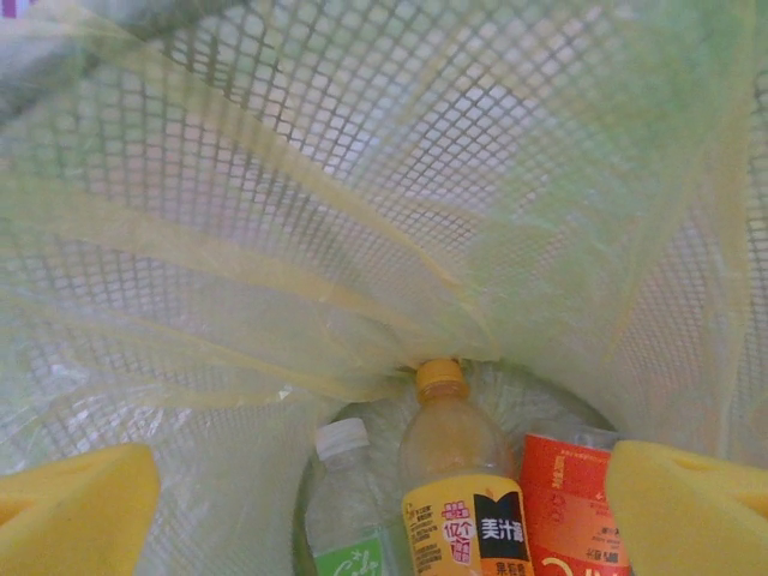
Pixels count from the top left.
How far must the arm move sideways so the gripper is aligned with the cap near [340, 437]? (Unit: cm)

2.2 cm to the left

Would the cap near [340, 437] remain out ahead of the end effector after it moves 9 cm forward? Reply YES or NO.

YES

